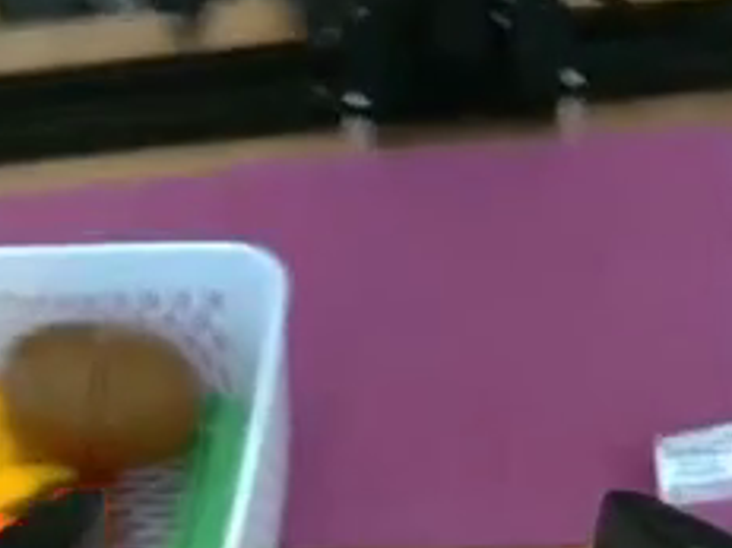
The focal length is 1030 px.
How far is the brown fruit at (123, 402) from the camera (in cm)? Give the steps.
Actual size ≈ 6.3 cm
Edge pixels: (4, 402), (201, 402)
Size in the image = 201 − 4 = 197 px
Distance from the camera = focal length × actual size / size in the image = 1030 × 6.3 / 197 = 32.9 cm
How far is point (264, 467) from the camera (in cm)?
28.4
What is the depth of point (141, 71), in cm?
58.8
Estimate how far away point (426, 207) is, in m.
0.466
